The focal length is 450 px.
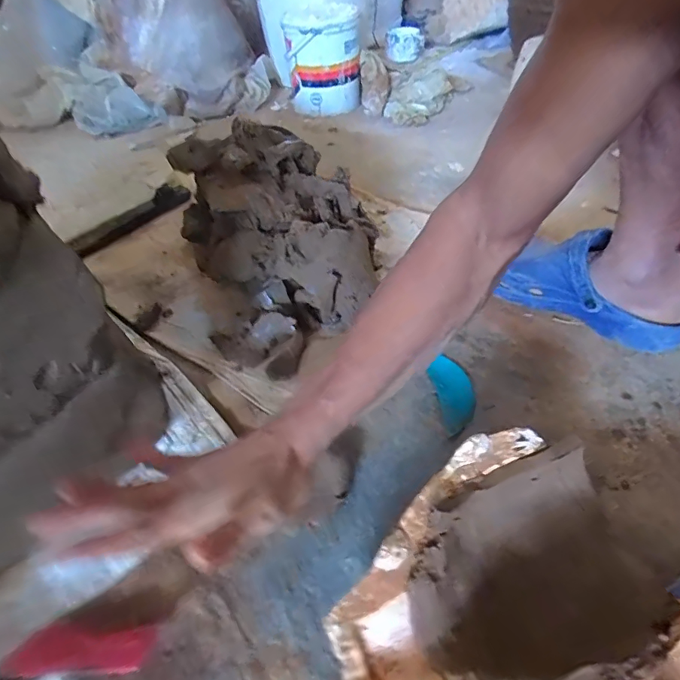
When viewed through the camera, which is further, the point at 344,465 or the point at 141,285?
the point at 141,285

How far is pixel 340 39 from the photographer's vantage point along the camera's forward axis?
980 mm

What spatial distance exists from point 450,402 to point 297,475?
0.241 meters

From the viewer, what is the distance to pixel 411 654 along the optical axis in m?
0.322

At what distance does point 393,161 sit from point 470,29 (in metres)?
0.720

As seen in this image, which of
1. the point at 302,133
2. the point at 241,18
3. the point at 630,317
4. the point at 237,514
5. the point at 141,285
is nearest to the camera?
the point at 237,514

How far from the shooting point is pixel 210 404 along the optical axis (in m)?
0.528

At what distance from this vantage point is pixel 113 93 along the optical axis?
1.136 metres

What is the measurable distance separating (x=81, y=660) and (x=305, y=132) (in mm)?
996

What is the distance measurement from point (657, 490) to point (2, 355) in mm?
557

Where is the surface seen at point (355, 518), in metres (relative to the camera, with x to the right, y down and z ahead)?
(0.015, 0.170, 0.429)

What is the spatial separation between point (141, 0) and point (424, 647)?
56.93 inches

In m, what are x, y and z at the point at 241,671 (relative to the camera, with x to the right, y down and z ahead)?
(-0.076, 0.257, 0.351)

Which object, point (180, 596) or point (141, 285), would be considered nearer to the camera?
point (180, 596)

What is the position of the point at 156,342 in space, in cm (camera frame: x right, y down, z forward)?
(-24.5, 0.4, 60.2)

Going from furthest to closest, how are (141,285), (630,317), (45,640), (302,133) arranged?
(302,133)
(141,285)
(630,317)
(45,640)

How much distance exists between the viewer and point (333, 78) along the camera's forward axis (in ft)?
3.376

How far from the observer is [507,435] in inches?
14.87

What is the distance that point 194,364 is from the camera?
22.52 inches

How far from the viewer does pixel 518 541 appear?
36.6 centimetres

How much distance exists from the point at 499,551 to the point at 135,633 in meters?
0.304

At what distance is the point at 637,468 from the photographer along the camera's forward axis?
444 millimetres

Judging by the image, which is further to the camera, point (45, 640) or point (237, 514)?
point (45, 640)
